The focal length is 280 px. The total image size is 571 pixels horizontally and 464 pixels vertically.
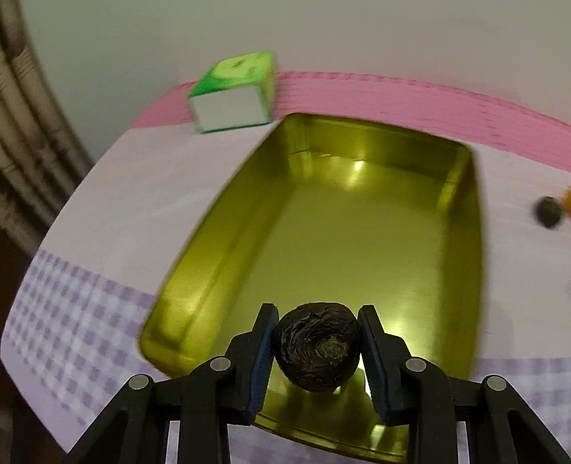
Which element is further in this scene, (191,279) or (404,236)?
(404,236)

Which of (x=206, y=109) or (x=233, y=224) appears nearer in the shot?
(x=233, y=224)

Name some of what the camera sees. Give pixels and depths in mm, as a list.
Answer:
- dark wrinkled fruit (316, 344): 98 mm
- gold tin (225, 223): 201 mm

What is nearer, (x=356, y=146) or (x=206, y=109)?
(x=356, y=146)

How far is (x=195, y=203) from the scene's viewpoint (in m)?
0.262

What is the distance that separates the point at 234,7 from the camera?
1.128 ft

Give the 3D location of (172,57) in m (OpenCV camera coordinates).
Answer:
(-0.239, -0.350, 0.445)

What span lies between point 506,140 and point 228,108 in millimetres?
360

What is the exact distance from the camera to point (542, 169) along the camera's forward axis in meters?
0.223

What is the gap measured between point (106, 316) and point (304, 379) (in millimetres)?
196

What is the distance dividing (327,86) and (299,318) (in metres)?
0.373

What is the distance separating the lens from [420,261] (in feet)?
0.614

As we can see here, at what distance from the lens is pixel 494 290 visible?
161 millimetres

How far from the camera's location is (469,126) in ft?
0.924

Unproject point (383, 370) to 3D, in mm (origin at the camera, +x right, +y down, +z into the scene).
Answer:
(30, 43, 75)

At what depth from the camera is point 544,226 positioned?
18.1 cm

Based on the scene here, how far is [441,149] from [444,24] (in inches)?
10.26

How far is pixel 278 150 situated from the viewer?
9.71 inches
